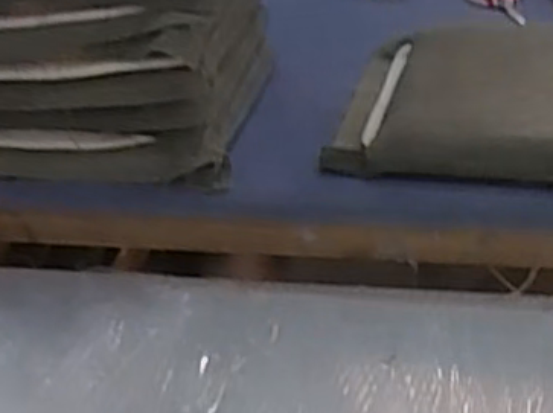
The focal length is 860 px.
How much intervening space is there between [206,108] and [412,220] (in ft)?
1.059

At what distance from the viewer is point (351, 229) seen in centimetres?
122.3

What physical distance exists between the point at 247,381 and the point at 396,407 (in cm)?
18.7

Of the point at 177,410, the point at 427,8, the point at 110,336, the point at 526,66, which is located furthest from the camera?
the point at 427,8

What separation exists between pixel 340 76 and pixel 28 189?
539mm

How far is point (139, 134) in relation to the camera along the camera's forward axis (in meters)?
1.176

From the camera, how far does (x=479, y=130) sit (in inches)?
45.04

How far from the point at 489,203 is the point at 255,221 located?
334 millimetres

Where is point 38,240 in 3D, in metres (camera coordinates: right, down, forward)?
(-0.374, 0.053, 1.372)

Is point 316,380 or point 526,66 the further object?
point 526,66

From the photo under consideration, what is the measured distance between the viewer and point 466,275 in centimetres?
203.1

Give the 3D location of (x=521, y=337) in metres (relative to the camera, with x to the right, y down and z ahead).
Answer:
(0.309, 0.165, 1.070)

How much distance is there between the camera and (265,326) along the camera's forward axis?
1135mm

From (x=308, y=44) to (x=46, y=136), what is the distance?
0.556 metres

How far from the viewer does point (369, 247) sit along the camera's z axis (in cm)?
122.3

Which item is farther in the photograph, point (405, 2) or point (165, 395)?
point (405, 2)

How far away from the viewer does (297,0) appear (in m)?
1.728

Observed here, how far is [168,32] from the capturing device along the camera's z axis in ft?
3.528

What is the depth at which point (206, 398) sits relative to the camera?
1.033 m

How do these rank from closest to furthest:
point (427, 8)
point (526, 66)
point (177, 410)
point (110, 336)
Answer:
1. point (177, 410)
2. point (110, 336)
3. point (526, 66)
4. point (427, 8)

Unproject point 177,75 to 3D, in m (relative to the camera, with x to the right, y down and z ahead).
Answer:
(-0.124, -0.164, 1.099)

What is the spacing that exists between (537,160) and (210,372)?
0.505 meters

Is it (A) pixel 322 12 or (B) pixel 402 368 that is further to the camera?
(A) pixel 322 12
